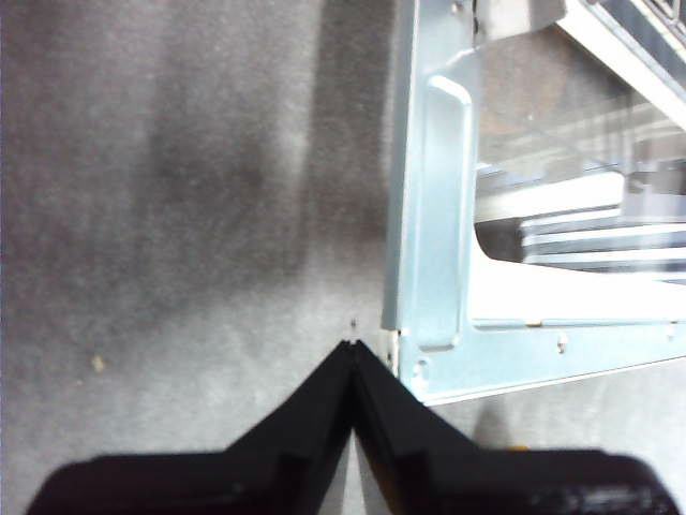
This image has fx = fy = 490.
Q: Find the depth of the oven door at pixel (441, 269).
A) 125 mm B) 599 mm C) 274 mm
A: A)
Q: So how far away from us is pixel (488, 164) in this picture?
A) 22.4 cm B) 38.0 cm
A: A)
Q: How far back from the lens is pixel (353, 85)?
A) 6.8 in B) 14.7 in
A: A)
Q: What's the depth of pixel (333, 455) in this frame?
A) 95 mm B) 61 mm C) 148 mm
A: A)
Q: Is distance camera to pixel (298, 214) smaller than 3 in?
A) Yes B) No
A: B)
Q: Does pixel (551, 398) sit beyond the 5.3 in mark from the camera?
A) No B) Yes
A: B)
